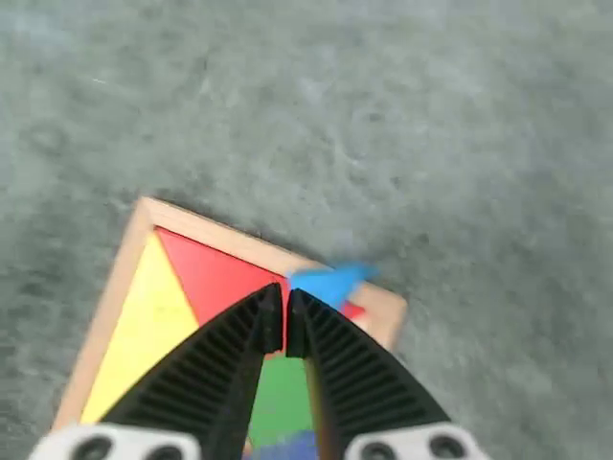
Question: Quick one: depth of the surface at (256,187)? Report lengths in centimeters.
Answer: The camera is 19.2 centimeters from the surface at (256,187).

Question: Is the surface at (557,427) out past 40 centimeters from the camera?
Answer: No

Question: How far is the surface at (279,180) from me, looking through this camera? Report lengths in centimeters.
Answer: 19.2 centimeters from the camera.

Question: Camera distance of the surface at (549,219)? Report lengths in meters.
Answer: Roughly 0.200 meters from the viewpoint.

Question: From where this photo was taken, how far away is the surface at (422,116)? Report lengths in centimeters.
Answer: Maybe 19.3 centimeters.

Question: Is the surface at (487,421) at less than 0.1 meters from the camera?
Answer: No

